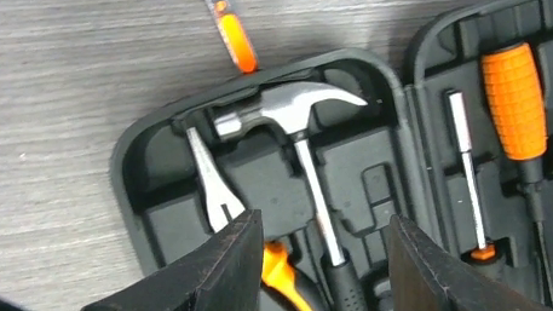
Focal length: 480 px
**Question:** Of the left or right border of the picture, which does the ribbed orange tool handle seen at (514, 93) sit nearer to?
**Answer:** right

**Question:** If a marble started at the ribbed orange tool handle and rolled straight toward the right edge of the photo, would it cross the photo's centre line?
**Answer:** no

